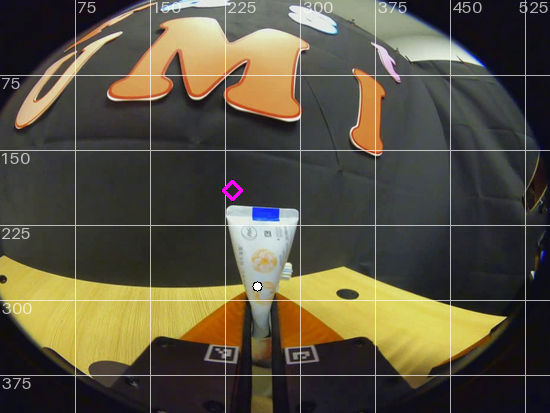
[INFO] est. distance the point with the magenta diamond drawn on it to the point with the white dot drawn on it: 23.4 cm
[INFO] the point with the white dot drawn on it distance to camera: 10.1 cm
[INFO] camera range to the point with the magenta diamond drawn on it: 31.0 cm
